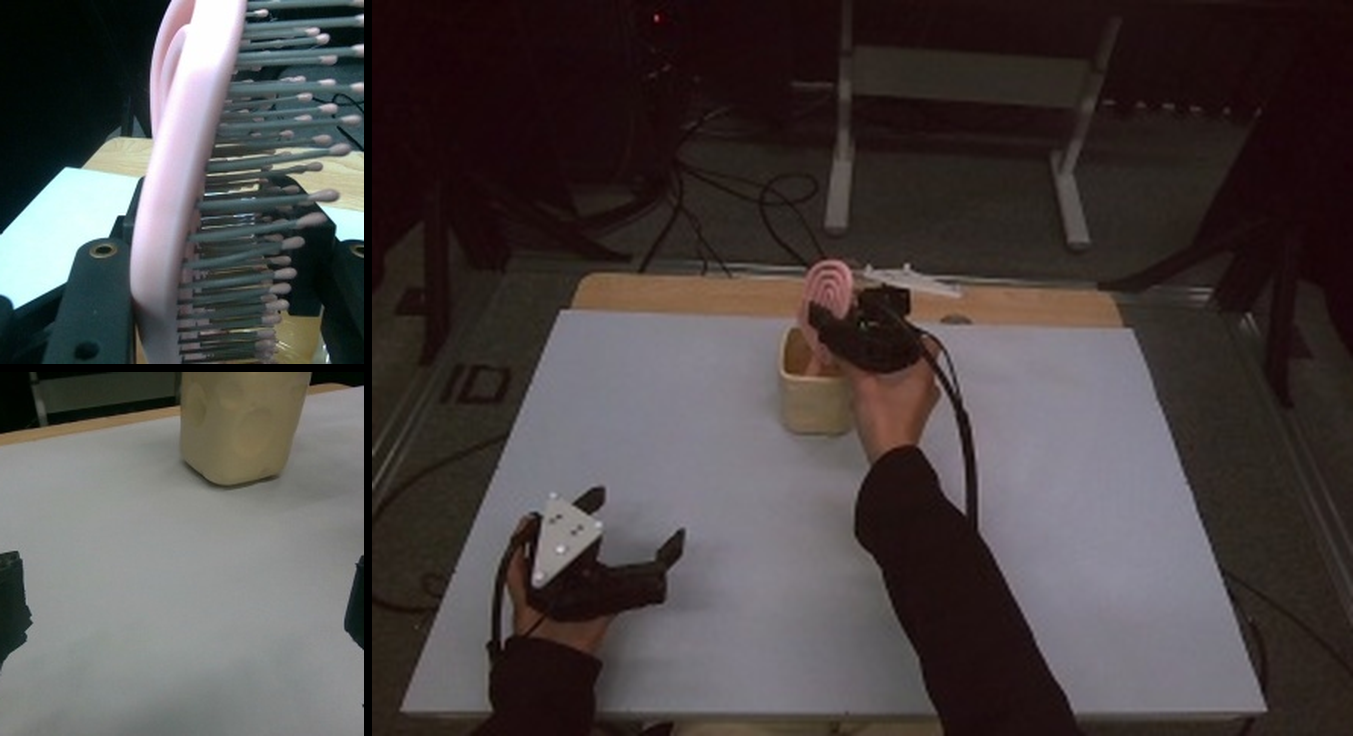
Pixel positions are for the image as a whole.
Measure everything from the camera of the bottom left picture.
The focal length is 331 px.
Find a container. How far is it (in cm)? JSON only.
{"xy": [243, 424], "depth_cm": 24.8}
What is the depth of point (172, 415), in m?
0.492
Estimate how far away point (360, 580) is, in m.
0.086
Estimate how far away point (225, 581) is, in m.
0.205
